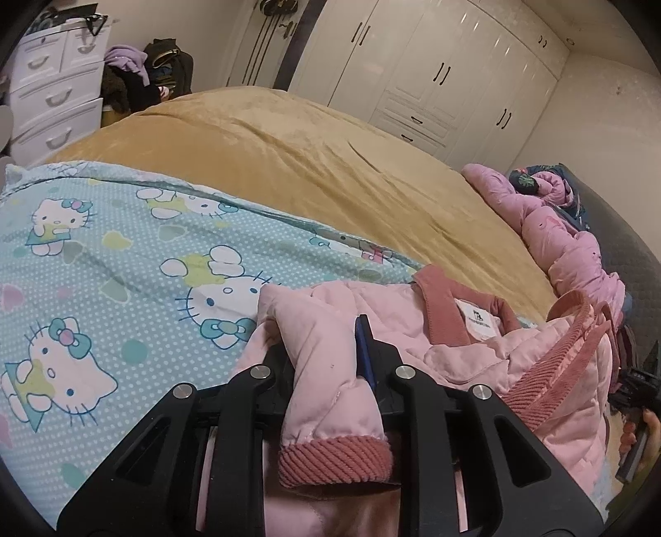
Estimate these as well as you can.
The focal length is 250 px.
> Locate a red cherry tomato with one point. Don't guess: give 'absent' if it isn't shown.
absent
